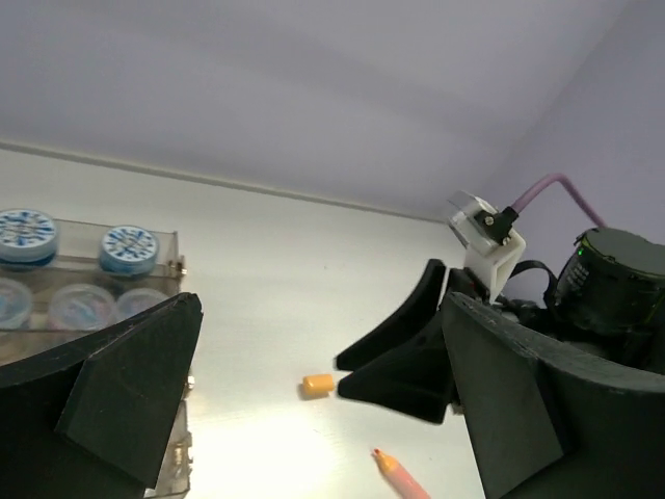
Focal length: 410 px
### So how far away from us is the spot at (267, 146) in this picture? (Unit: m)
Approx. 0.793m

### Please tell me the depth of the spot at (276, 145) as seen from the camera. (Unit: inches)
Approx. 31.4in

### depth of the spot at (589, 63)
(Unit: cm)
Approx. 87.9cm

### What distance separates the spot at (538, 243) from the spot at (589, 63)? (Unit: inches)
Approx. 16.0in

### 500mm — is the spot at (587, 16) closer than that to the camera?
No

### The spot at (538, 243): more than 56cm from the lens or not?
Yes

